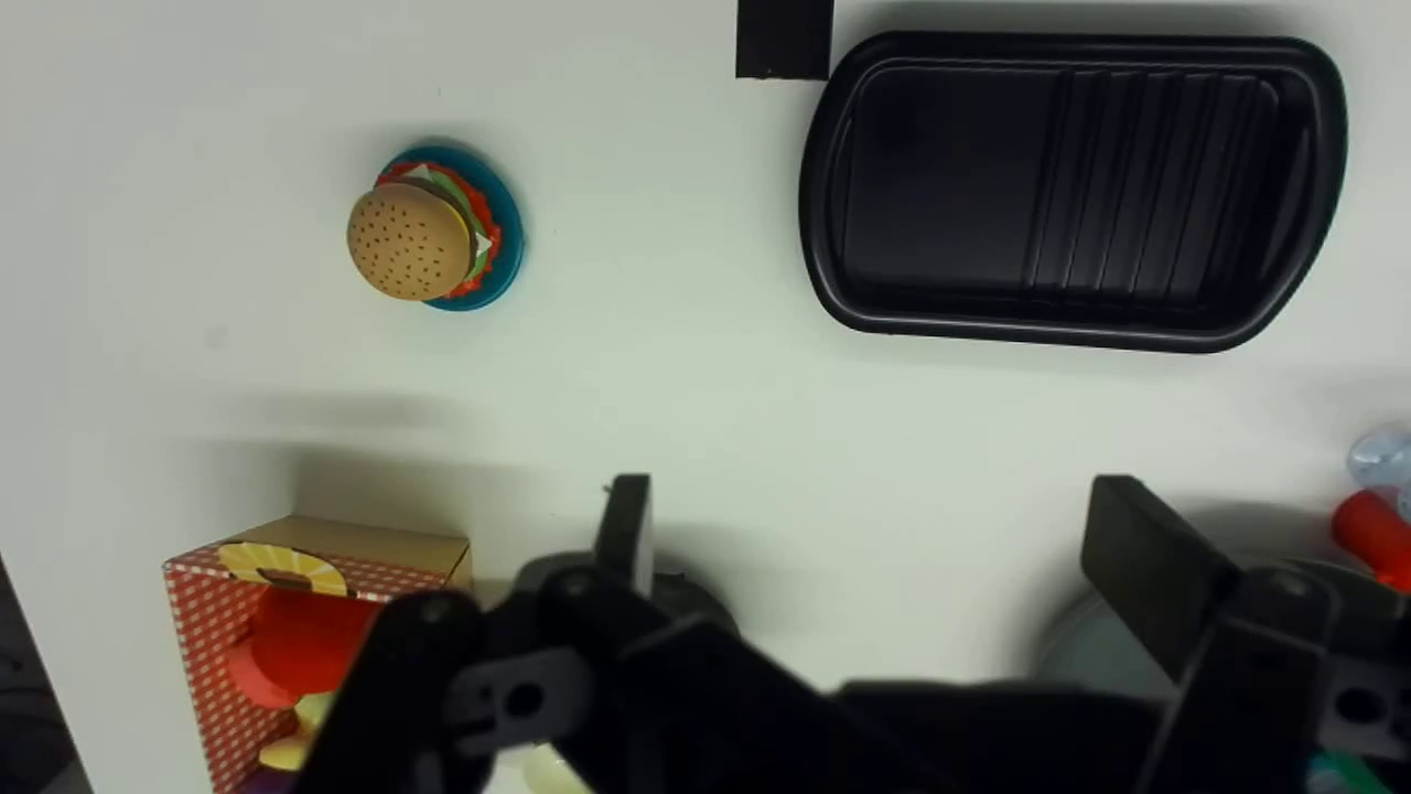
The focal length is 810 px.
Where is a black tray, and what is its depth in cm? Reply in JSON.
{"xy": [937, 178], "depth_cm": 44.1}
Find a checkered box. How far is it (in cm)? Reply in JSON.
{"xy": [200, 640], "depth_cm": 53.7}
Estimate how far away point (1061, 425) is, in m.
0.485
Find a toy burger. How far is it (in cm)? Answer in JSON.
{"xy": [408, 242], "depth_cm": 44.1}
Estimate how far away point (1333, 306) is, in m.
0.437
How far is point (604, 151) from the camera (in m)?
0.469
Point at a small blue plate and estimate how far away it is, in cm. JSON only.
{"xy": [506, 248], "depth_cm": 48.9}
